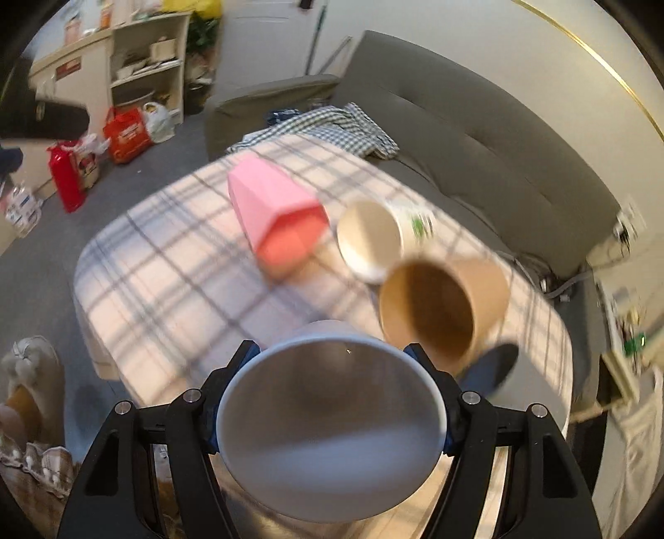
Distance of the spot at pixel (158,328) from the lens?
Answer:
Approx. 0.155m
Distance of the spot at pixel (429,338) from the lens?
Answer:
Approx. 0.210m
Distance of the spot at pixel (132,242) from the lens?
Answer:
Approx. 0.185m
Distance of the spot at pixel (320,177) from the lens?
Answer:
Approx. 0.305m
